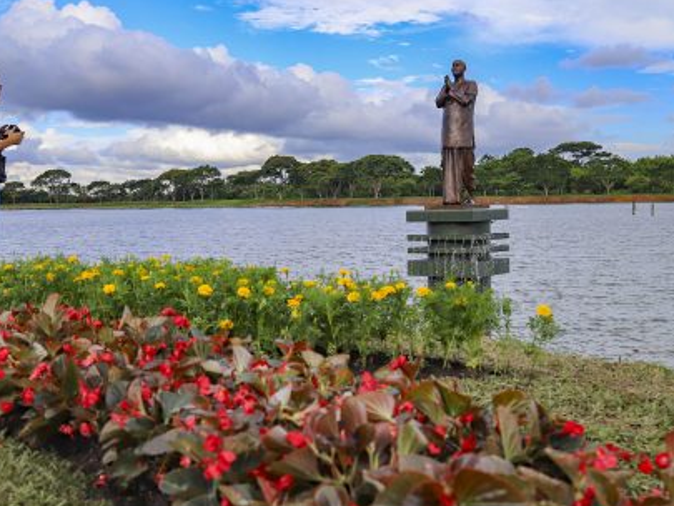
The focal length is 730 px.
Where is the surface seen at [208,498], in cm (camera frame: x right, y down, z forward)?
(-40, 77, 230)

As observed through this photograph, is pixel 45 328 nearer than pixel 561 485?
No

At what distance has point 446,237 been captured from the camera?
10.4 meters

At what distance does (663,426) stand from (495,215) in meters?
6.21

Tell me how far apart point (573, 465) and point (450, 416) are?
546mm

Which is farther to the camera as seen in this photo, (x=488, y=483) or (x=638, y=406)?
(x=638, y=406)

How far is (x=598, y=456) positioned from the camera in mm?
2277

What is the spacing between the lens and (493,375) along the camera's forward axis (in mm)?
5726

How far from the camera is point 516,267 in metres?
21.4

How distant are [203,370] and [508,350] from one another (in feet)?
13.2

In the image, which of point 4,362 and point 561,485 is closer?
point 561,485

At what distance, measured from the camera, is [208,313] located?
224 inches

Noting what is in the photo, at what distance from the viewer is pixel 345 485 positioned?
2.33 m

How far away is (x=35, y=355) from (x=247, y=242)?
93.8 feet

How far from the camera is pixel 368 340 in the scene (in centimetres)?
611

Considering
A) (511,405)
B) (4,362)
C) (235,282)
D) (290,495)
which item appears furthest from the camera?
(235,282)

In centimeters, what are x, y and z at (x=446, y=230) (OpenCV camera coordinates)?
(156, -32, 1039)

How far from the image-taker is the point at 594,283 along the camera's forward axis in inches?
677

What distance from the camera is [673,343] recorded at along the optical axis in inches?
406

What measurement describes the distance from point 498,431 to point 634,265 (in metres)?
20.7

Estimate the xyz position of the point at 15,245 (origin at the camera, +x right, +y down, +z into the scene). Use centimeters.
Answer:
(-1181, -27, 2676)

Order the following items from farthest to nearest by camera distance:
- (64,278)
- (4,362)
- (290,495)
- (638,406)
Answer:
(64,278) > (638,406) > (4,362) > (290,495)

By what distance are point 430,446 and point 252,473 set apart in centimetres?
58
